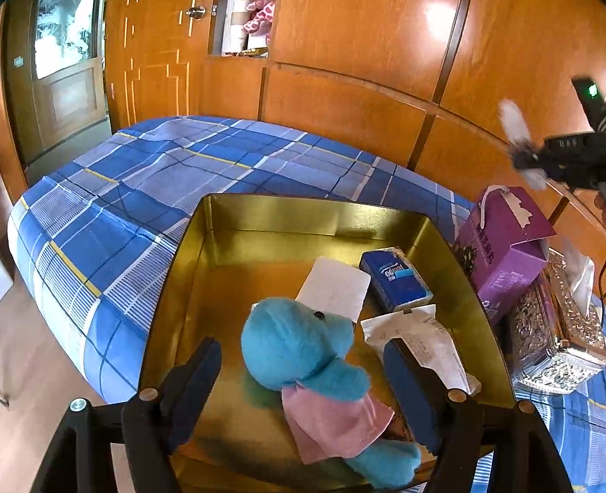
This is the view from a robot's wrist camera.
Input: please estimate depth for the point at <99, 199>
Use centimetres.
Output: 32.1 cm
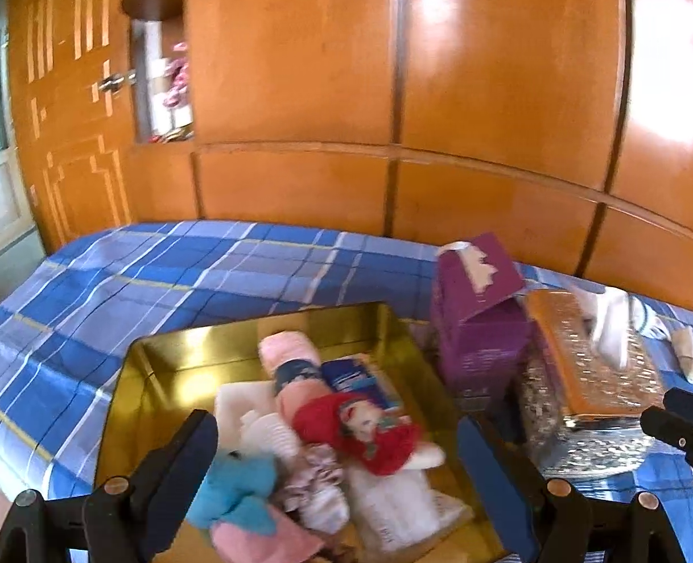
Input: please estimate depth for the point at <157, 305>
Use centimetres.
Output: 44.3 cm
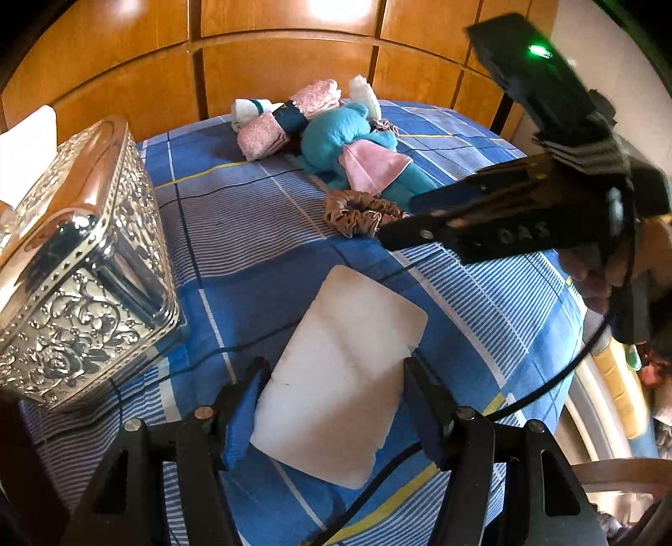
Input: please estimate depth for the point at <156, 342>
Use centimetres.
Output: 10.0 cm
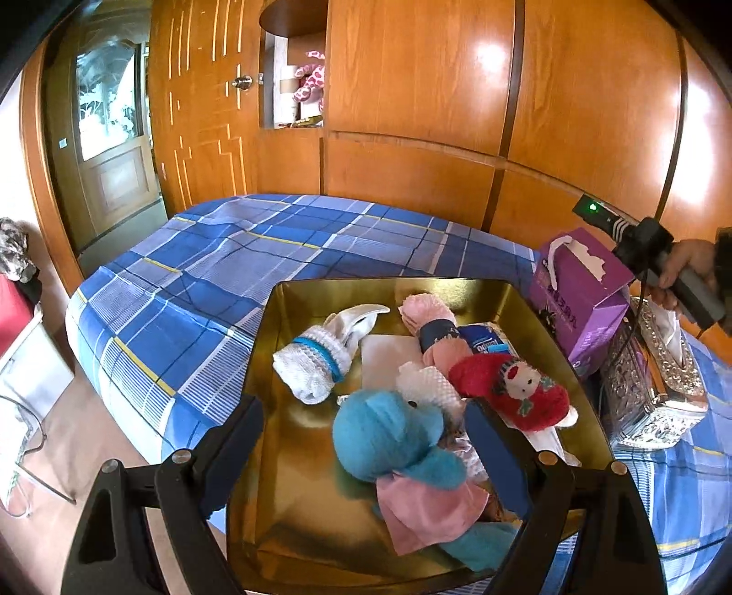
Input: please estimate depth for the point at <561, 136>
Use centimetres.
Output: 34.7 cm
